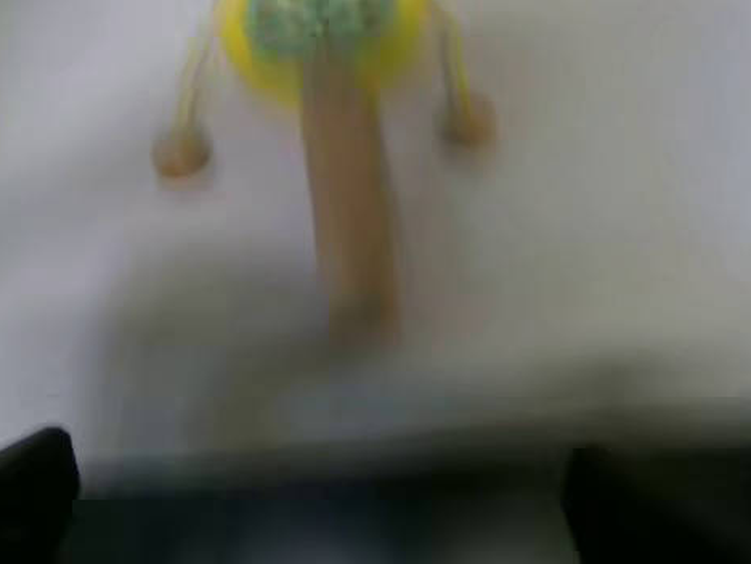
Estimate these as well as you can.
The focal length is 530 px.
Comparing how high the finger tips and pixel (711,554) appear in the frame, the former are higher.
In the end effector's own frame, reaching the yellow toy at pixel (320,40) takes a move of 0cm left, 6cm up and 6cm forward.
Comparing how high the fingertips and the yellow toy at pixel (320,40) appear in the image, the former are lower.
